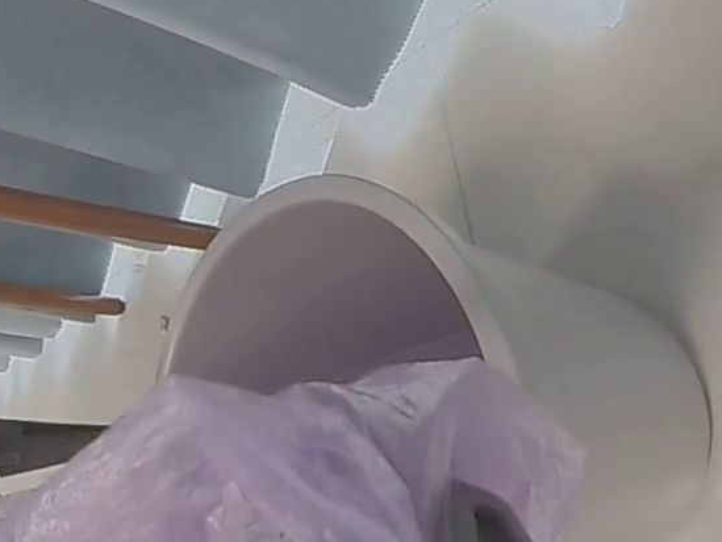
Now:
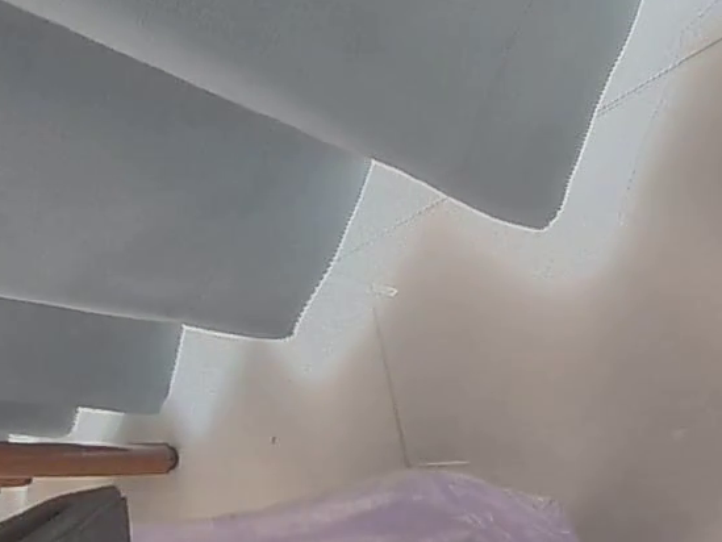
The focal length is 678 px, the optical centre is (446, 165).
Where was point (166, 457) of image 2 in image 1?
hidden
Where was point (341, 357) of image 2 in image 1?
[408, 130]
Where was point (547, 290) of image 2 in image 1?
[570, 47]
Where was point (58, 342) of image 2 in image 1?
[176, 119]
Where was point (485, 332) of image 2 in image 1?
[523, 82]
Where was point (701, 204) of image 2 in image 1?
out of view
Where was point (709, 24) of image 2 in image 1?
out of view
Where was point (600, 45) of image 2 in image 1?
out of view
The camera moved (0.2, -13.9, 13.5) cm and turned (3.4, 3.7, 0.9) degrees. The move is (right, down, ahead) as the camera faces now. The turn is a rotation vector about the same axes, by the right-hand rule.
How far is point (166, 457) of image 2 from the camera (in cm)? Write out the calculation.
Same point in image 1: hidden, so can't triangulate
Estimated depth: about 55.8 cm
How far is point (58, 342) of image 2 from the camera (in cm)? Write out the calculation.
Same point in image 1: (176, 119)
Lens distortion: too large to triangulate
Estimated depth: about 47.1 cm
